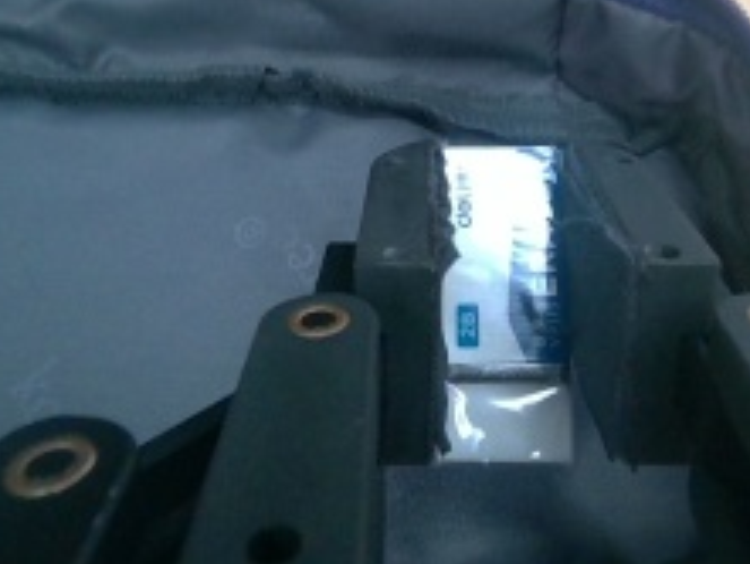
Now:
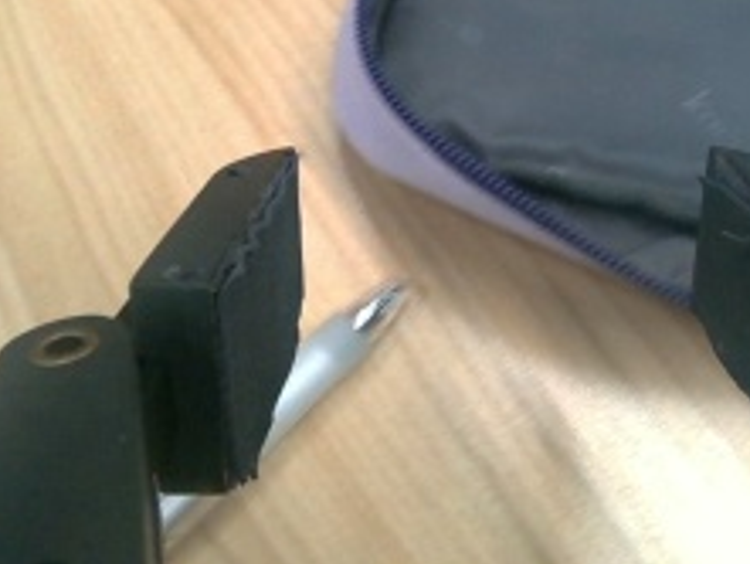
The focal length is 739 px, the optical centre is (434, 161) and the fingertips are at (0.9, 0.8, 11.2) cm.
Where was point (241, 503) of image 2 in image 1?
out of view
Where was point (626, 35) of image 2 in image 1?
out of view
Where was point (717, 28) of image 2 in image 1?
[100, 248]
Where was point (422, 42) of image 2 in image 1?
out of view
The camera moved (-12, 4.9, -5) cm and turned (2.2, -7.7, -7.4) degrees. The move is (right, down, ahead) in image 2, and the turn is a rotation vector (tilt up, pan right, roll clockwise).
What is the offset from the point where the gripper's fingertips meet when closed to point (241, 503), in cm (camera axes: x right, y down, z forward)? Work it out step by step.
Match in image 1: out of view, so can't triangulate
Depth by eye ~ 14.8 cm
Right of the camera = (x - centre x) * depth / focal length = (241 - 434) * 14.8 / 739 = -3.9 cm
Down from the camera = (y - centre y) * depth / focal length = (503 - 161) * 14.8 / 739 = 6.8 cm
From the fingertips = (right, down, depth) - fingertips = (-3.9, 6.8, 14.8) - (0.9, 0.8, 11.2) = (-4.8, 6.0, 3.6) cm
Between the fingers? no
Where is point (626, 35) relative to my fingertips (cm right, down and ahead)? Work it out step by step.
Match in image 1: out of view, so can't triangulate
Depth by eye ~ 19.2 cm
Right of the camera = (x - centre x) * depth / focal length = (626 - 434) * 19.2 / 739 = 5.0 cm
Down from the camera = (y - centre y) * depth / focal length = (35 - 161) * 19.2 / 739 = -3.3 cm
From the fingertips = (right, down, depth) - fingertips = (5.0, -3.3, 19.2) - (0.9, 0.8, 11.2) = (4.1, -4.1, 8.0) cm
Between the fingers? no
